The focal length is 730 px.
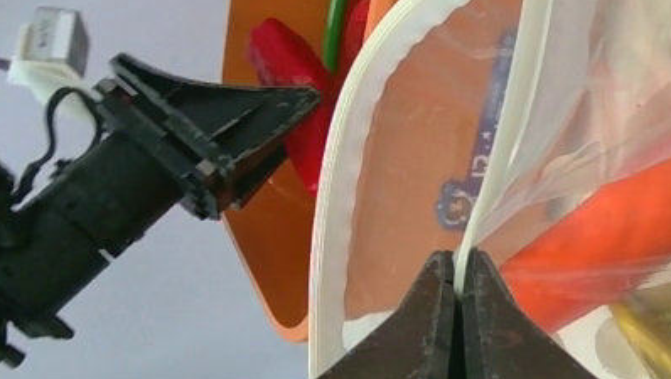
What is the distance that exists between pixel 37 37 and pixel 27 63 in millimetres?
21

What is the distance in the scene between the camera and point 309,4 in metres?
0.613

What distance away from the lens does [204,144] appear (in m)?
0.443

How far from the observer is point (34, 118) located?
791 mm

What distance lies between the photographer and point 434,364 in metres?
0.087

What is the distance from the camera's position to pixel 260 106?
467mm

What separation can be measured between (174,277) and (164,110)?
425 mm

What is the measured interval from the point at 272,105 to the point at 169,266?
418 mm

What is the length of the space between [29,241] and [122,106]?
8.9 centimetres

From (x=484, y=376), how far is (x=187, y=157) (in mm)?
377

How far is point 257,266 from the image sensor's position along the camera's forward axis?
1.749ft

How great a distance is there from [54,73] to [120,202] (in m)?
0.092

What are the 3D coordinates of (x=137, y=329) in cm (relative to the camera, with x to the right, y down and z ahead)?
(-21.5, 15.3, 84.0)

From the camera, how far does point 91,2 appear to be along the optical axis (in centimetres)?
78.2

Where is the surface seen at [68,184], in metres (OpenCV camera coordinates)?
(-0.146, -0.004, 0.428)

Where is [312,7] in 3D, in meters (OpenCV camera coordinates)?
(-0.019, -0.156, 0.616)

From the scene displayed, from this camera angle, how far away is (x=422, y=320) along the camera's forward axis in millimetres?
100

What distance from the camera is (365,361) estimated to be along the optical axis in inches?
3.43
